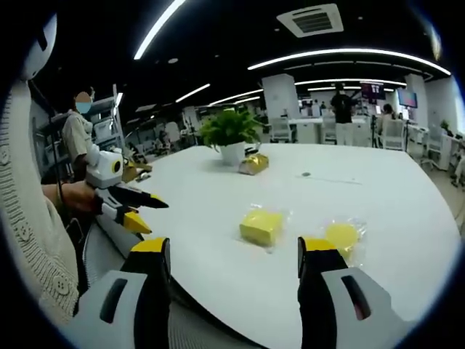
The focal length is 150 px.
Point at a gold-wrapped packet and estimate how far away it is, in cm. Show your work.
Location: (254, 163)
Endpoints: (240, 172), (266, 156)
Span in the image = √((266 - 240)² + (172 - 156)²) = 31 px
True span ≈ 15.5 cm
Distance from the camera = focal length · true span / span in the image = 150 · 15.5 / 31 = 75.0 cm
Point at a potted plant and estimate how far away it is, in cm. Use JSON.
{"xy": [229, 130], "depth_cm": 78.4}
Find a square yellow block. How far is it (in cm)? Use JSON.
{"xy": [260, 227], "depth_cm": 32.2}
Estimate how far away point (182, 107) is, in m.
5.409
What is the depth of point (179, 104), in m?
5.351
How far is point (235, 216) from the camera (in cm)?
44.5
